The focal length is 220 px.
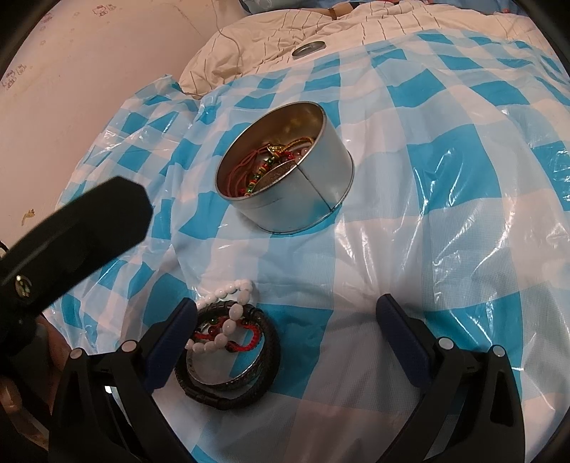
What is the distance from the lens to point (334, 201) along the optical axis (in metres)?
0.143

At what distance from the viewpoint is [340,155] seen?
0.450ft

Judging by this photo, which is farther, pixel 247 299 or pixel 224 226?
pixel 224 226

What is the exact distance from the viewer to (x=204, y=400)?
0.315 feet

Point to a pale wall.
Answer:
(71,71)

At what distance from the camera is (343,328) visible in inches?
3.99

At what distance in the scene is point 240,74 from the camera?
1.907 feet

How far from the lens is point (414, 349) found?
0.063m

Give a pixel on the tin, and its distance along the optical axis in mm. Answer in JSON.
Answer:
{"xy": [306, 192], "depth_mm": 130}

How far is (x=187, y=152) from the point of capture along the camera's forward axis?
0.297 meters

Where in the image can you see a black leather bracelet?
(232, 395)

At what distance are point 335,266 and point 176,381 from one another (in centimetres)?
13.8

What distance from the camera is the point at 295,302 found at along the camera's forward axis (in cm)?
12.5

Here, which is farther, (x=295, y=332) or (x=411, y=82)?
(x=411, y=82)

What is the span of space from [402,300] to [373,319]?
17mm

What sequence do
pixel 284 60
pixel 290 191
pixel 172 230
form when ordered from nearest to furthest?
pixel 290 191 < pixel 172 230 < pixel 284 60

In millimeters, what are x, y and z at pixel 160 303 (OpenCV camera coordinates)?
(-112, 58, 167)

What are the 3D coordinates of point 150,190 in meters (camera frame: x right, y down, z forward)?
(-0.238, -0.085, 0.325)

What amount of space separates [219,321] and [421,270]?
133 millimetres

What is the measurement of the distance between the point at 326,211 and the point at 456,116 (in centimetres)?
12.1
